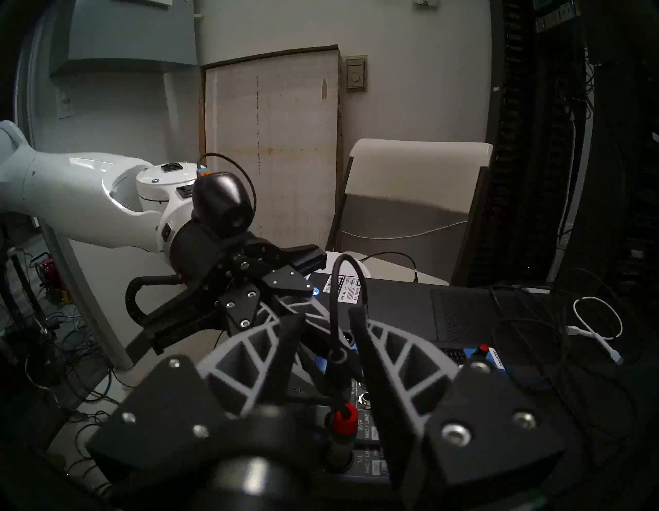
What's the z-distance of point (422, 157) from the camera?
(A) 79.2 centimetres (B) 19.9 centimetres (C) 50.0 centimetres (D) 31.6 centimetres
A
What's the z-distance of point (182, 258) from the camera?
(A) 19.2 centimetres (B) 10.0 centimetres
A
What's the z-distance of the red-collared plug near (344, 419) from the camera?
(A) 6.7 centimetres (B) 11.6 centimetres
B
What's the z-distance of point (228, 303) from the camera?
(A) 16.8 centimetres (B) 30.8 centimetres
A
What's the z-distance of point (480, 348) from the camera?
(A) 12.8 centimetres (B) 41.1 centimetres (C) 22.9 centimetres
C
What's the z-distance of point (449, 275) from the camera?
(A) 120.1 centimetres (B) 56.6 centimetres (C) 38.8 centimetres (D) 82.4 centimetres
A
